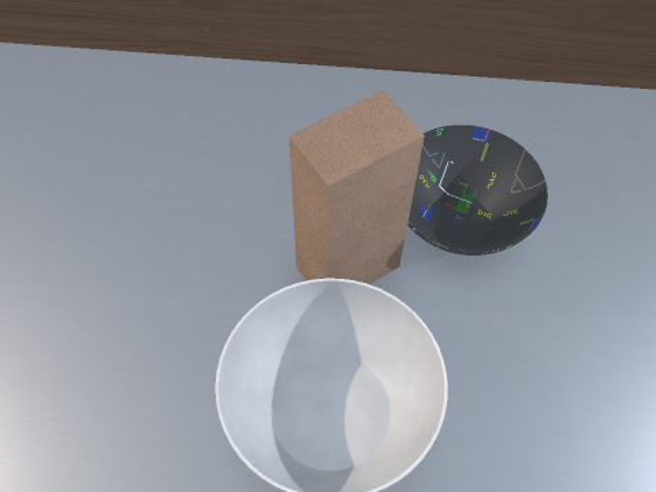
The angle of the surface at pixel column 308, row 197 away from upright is 0 deg.
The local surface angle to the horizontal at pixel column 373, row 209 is 90 deg.
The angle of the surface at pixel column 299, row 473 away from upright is 43 deg.
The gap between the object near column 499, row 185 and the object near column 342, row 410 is 0.084 m.
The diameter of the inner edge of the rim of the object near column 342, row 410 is 0.202 m.
